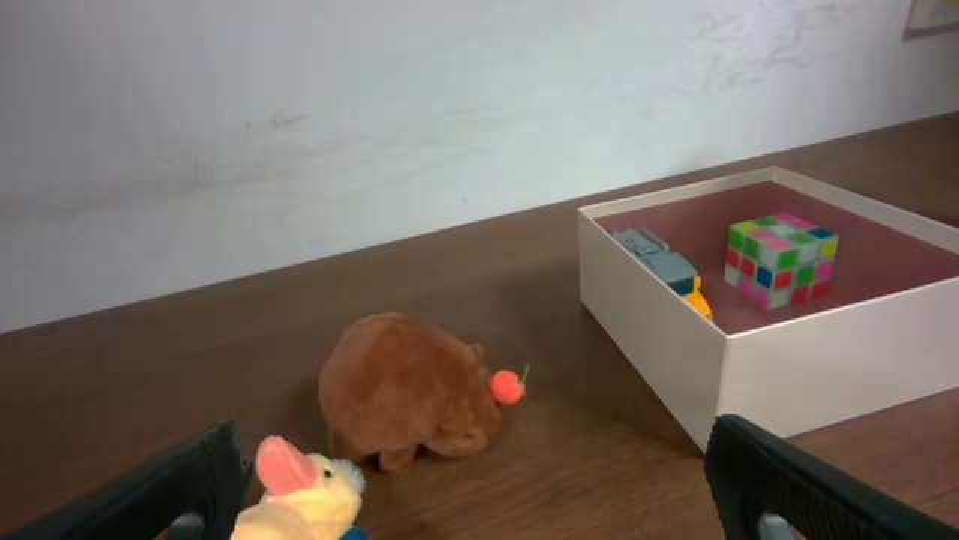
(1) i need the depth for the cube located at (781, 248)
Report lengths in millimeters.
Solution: approx. 378 mm
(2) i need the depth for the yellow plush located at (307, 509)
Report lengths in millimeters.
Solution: approx. 240 mm
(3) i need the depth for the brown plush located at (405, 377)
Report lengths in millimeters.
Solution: approx. 283 mm
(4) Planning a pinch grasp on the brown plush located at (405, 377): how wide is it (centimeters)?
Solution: approx. 10.6 cm
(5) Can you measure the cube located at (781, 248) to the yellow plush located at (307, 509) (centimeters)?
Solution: approx. 37.4 cm
